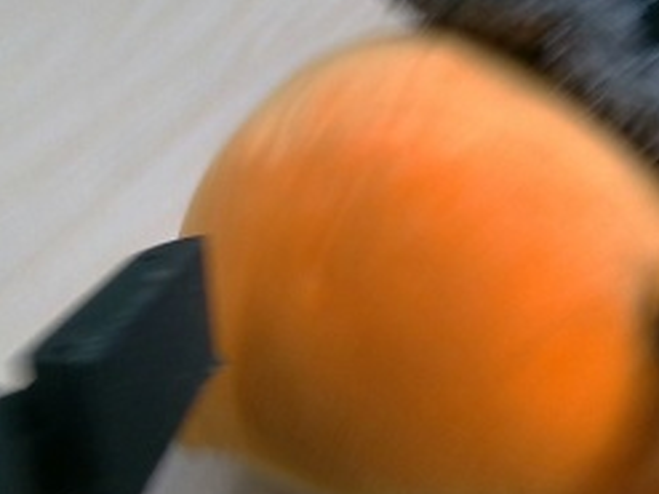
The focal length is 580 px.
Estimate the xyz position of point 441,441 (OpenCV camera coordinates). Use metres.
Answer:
(0.018, 0.031, 0.092)

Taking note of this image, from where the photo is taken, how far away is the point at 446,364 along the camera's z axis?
0.09 meters

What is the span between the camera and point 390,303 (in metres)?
0.09

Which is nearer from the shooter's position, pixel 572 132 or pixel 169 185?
pixel 572 132

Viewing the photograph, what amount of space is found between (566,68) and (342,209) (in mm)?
61

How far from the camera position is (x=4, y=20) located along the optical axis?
299 mm

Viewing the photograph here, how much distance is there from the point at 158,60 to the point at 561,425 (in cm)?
25.7

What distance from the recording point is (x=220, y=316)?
101 mm

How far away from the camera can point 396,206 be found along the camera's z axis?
99 millimetres

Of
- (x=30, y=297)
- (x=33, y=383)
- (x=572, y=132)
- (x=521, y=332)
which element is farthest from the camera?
(x=30, y=297)

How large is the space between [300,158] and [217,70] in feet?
0.65

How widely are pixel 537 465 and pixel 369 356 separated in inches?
1.40

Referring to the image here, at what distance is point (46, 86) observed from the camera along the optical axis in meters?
0.27

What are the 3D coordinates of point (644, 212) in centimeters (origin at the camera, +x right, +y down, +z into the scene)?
(5.6, -0.6, 9.7)

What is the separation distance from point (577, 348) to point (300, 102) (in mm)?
62

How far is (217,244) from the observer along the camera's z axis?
104 millimetres

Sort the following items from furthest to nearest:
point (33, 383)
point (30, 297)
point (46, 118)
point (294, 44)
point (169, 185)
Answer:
point (294, 44) → point (46, 118) → point (169, 185) → point (30, 297) → point (33, 383)

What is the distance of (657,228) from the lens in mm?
96

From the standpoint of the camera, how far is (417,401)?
0.09m

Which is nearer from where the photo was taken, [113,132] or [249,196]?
[249,196]

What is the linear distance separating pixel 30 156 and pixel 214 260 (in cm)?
17.1

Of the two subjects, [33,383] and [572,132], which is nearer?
[33,383]

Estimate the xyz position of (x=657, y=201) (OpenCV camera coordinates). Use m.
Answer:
(0.066, -0.009, 0.110)
